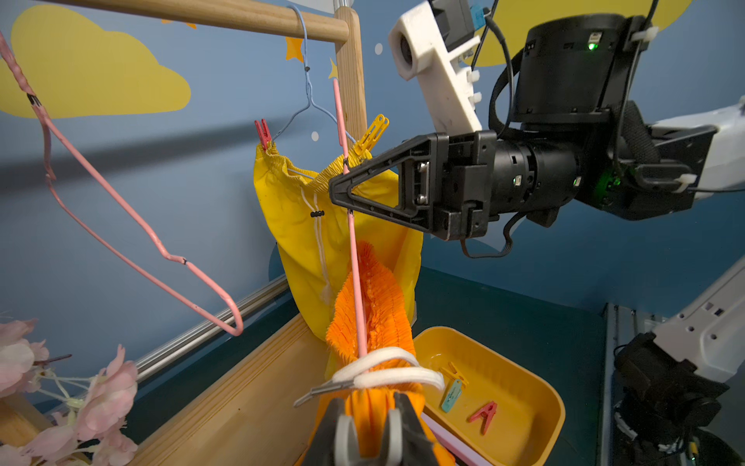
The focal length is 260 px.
Which has less clearance from the photo's bottom edge, the red clothespin @ column 487, row 411 or the yellow clothespin @ column 366, row 143?
=> the red clothespin
Switching this landscape shot to portrait by rotating it 90 degrees to the left, is the yellow clothespin @ column 366, row 143 below or above the red clothespin @ column 487, row 411?
=> below
Which way, right or left in the camera view, would the yellow clothespin @ column 366, row 143 need to slide to close the horizontal gap with the red clothespin @ column 487, row 411?
=> right
